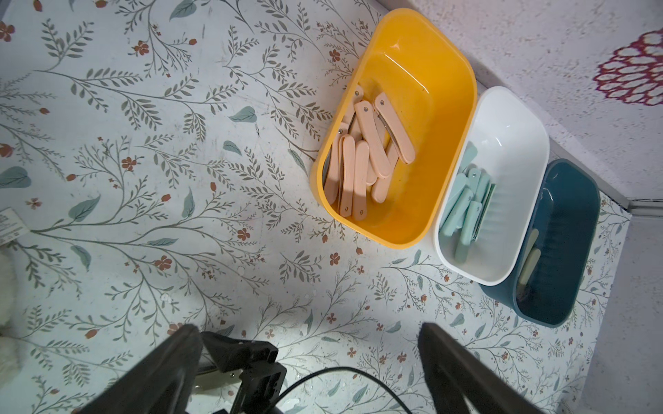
Q1. Depth-wise, how much farther is the dark teal bin located at x=502, y=298 than the floral tablecloth located at x=143, y=180?
A1. The depth of the dark teal bin located at x=502, y=298 exceeds that of the floral tablecloth located at x=143, y=180 by 11.3 cm.

Q2. So how far away from us is the white bin located at x=513, y=119 in this picture?
A2. The white bin located at x=513, y=119 sits 35.1 cm from the camera.

Q3. distance from the yellow bin located at x=430, y=82 to the floral tablecloth located at x=143, y=180?
A3. The floral tablecloth located at x=143, y=180 lies at a distance from the yellow bin located at x=430, y=82 of about 38.6 cm.

